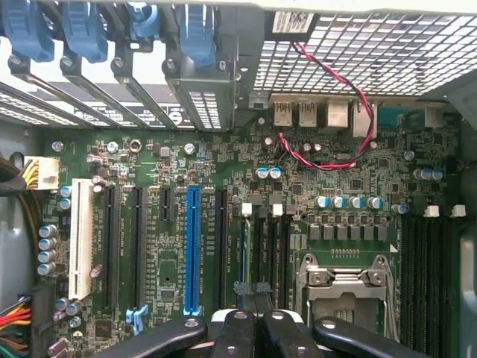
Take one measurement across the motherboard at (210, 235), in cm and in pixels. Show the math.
True size: about 30.4 cm
Opposite edges: (56, 240), (452, 228)
Size in pixels = sqrt((452 - 56)^2 + (240 - 228)^2) = 396 px
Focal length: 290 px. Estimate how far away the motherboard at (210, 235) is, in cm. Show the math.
Distance from the camera = focal length * true size / size in pixels = 290 * 30.4 / 396 = 22.3 cm
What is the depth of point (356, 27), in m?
0.113
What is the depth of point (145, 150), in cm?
22.5
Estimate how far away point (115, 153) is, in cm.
22.4
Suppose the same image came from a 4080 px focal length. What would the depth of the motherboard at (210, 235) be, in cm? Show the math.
Distance from the camera = focal length * true size / size in pixels = 4080 * 30.4 / 396 = 313.2 cm
